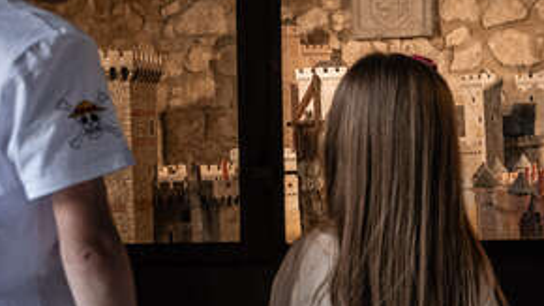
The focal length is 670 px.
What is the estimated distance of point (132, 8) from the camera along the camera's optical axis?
2258 millimetres

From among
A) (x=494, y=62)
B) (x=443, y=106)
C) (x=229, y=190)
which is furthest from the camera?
(x=494, y=62)

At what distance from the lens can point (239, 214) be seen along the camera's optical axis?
6.91 feet

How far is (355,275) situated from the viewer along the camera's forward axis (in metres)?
1.28

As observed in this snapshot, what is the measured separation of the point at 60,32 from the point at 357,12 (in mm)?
2335

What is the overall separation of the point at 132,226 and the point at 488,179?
119cm

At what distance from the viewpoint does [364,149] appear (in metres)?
1.31

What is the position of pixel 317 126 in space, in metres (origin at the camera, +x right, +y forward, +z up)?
(0.16, 2.24, 0.09)

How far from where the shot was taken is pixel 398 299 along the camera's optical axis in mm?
1270

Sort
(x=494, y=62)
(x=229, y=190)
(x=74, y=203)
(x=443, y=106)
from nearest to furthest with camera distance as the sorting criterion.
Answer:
(x=74, y=203), (x=443, y=106), (x=229, y=190), (x=494, y=62)

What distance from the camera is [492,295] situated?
4.29 feet

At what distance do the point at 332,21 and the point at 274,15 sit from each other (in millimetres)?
971

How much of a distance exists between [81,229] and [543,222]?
152 cm

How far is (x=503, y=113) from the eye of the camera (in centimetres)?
255

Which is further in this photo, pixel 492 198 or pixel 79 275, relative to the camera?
pixel 492 198

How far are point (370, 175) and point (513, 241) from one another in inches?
37.5

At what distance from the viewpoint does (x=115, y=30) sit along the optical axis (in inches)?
87.3

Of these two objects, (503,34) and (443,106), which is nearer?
(443,106)

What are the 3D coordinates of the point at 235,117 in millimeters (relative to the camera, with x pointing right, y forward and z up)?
(-105, 2113, 111)

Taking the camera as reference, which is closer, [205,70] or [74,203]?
[74,203]

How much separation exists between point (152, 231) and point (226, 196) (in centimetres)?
25

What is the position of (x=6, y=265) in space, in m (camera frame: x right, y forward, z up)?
(-0.40, 1.14, -0.17)

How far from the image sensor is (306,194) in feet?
7.01
